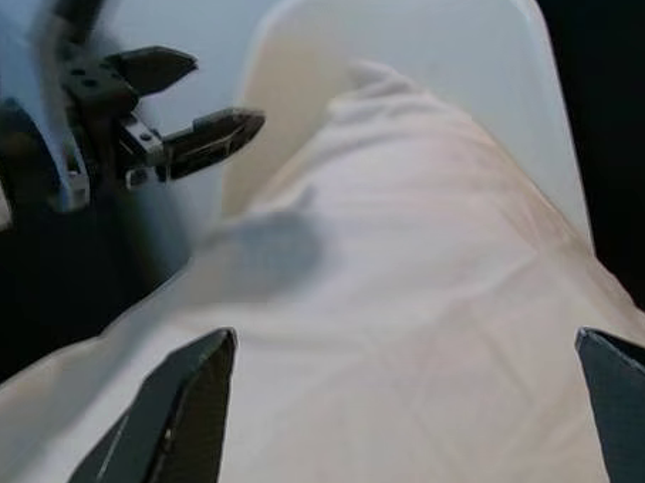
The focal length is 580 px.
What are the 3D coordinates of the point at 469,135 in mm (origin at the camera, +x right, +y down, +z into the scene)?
(104, -74, 405)

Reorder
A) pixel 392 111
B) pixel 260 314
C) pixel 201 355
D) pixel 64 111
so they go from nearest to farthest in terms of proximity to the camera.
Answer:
pixel 201 355 → pixel 64 111 → pixel 260 314 → pixel 392 111

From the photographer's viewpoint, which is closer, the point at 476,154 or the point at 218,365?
the point at 218,365

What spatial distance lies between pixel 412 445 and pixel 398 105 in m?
0.271

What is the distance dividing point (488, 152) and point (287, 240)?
152mm

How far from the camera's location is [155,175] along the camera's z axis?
1.004 ft

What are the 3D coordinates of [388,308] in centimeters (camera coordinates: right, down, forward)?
(3.6, 3.6, 30.6)

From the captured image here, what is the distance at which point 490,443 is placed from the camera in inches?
9.66

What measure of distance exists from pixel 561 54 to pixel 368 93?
0.144 m

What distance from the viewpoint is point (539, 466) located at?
23.9cm

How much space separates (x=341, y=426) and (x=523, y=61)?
0.282 meters

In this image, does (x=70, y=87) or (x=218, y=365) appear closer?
(x=218, y=365)

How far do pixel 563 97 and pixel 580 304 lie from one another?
0.172 m

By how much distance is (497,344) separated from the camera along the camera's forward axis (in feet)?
0.902

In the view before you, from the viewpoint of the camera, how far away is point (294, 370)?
291 mm

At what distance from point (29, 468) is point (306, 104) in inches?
12.74

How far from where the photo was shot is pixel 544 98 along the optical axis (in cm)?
38.9

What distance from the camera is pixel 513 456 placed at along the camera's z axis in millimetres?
242

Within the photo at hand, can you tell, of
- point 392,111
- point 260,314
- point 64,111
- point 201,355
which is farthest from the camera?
point 392,111

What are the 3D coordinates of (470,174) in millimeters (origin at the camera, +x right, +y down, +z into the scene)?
(100, -45, 383)

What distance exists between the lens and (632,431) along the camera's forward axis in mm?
86

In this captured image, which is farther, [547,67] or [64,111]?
[547,67]

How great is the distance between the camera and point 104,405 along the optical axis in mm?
299
